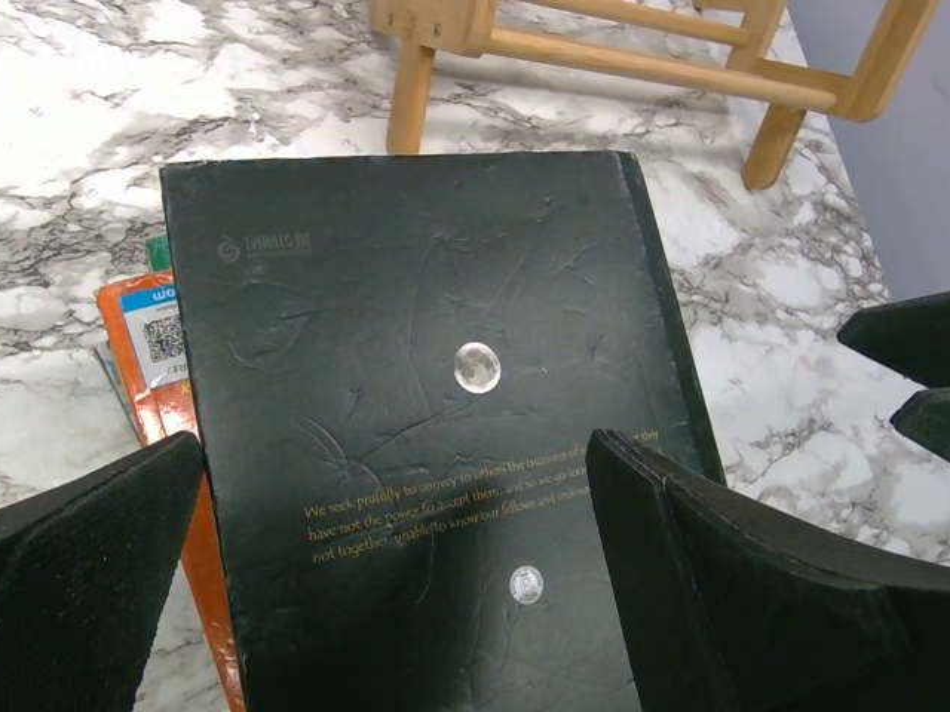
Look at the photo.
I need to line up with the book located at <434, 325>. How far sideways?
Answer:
Looks like 1.0 cm to the right.
